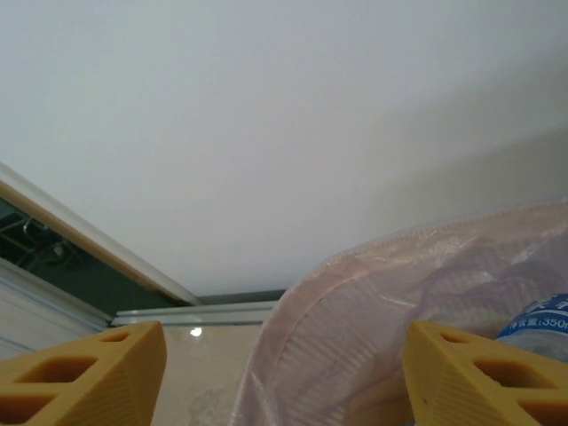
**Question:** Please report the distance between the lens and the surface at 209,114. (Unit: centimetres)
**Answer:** The camera is 41.3 cm from the surface at 209,114.

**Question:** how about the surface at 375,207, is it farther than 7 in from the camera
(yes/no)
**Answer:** yes

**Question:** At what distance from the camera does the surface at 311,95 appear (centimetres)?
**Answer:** The surface at 311,95 sits about 35.7 cm away.

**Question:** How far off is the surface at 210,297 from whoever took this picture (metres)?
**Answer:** Roughly 0.880 m.

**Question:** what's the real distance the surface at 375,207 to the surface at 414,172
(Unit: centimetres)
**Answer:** They're about 8.0 cm apart.

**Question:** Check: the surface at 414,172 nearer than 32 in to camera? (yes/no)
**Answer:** yes

